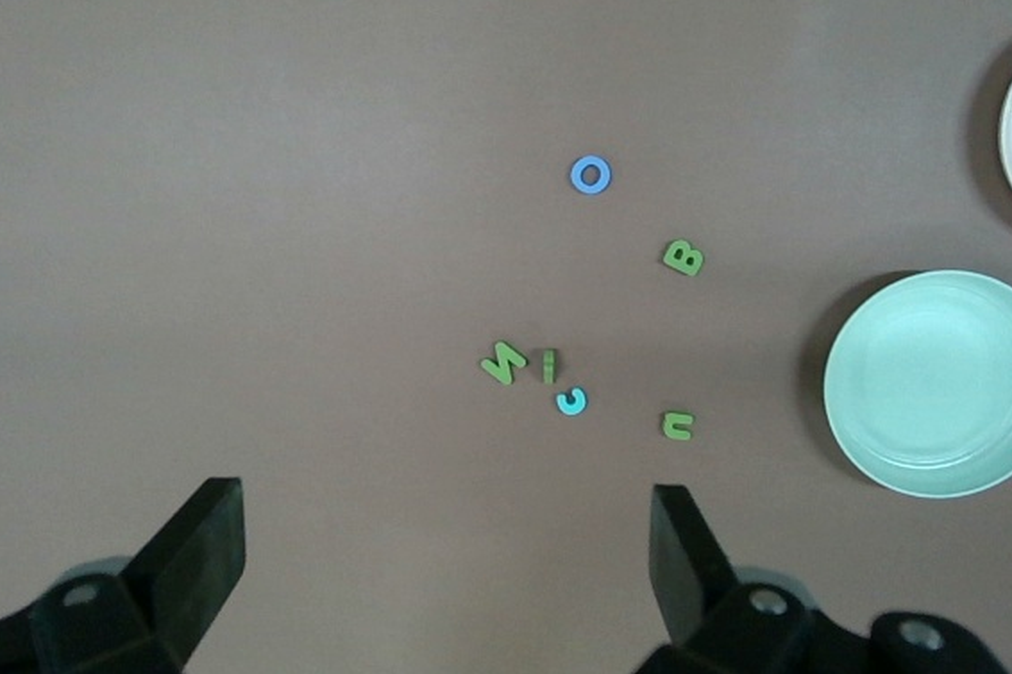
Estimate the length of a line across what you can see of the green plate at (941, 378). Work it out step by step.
Real span ≈ 19.6 cm
Edge pixels: (941, 270), (941, 496)
Span in pixels = 496 - 270 = 226 px
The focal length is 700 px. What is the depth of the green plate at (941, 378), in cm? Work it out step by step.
Depth = focal length · real span / span in pixels = 700 · 19.6 / 226 = 60.7 cm
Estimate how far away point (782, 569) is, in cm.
63.2
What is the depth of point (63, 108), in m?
0.63
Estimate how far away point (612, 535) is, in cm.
63.7
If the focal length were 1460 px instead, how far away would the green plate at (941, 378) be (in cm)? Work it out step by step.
Depth = focal length · real span / span in pixels = 1460 · 19.6 / 226 = 126.6 cm
